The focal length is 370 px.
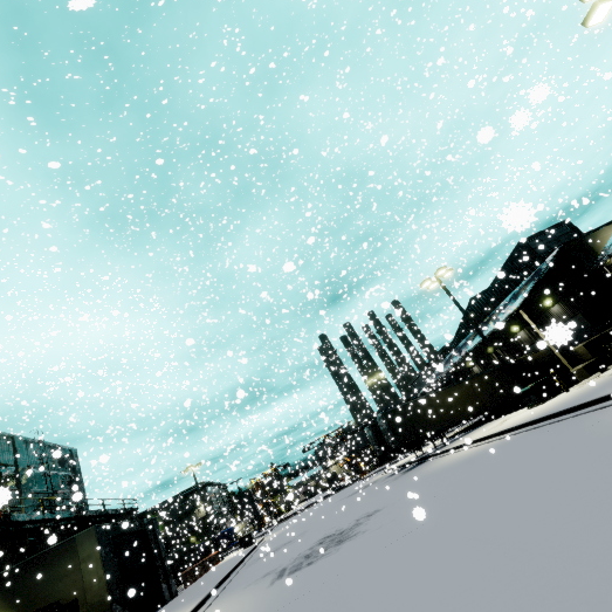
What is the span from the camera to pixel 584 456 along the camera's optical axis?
7.93 m

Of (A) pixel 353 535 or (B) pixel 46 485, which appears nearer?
(A) pixel 353 535

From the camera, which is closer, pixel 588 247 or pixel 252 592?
pixel 252 592

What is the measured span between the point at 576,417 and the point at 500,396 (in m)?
19.1

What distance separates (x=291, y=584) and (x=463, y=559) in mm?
6736

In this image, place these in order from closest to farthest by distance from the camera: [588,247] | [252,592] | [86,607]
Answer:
[252,592], [86,607], [588,247]

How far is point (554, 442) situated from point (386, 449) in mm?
24309

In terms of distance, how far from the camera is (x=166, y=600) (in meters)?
22.1

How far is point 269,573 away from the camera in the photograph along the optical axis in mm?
14398

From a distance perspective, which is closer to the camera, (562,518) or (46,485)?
(562,518)

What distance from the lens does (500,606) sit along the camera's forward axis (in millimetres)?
3959

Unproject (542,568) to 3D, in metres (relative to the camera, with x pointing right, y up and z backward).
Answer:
(2.64, -2.95, -4.32)

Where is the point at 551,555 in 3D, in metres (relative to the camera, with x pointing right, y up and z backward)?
(2.85, -2.92, -4.51)

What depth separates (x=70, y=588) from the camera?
54.6ft

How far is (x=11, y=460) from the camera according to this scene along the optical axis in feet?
84.9

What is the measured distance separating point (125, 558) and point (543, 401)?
24.7 meters

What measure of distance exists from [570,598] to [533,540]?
1.86 meters

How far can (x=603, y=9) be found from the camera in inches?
490

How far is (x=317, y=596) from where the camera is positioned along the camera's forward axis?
25.9ft

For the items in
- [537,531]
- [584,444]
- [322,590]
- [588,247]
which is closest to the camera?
[537,531]

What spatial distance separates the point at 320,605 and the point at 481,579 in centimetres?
387

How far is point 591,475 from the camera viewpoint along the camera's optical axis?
660cm

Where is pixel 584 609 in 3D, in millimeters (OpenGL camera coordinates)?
(2352, -2583, -3287)
